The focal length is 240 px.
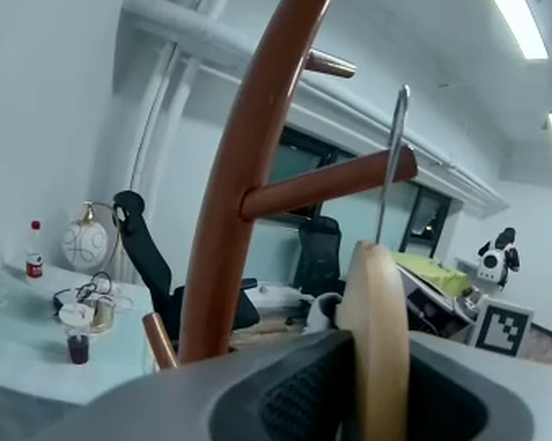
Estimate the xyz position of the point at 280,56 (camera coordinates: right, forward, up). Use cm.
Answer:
(-0.3, 13.6, 9.9)

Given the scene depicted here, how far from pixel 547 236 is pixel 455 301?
13.656 feet

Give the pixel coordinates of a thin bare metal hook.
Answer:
[399, 121]

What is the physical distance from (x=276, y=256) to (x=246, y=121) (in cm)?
247.1

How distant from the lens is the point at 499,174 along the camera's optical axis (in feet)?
9.880

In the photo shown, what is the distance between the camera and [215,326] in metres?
0.150

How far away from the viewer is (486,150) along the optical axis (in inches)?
109.67

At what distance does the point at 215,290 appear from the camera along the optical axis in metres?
0.148

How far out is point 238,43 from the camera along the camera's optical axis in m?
1.259

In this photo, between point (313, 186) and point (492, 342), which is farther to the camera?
point (492, 342)

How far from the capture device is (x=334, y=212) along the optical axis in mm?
2569

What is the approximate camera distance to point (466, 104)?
2.396m

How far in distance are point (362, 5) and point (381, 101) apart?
3.092 feet

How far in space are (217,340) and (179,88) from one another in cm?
174.1

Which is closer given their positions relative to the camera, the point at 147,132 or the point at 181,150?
the point at 147,132

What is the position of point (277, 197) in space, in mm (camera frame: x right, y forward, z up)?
(1, 133, 12)

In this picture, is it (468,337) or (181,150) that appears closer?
(468,337)

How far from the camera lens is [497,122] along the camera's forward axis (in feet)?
8.353
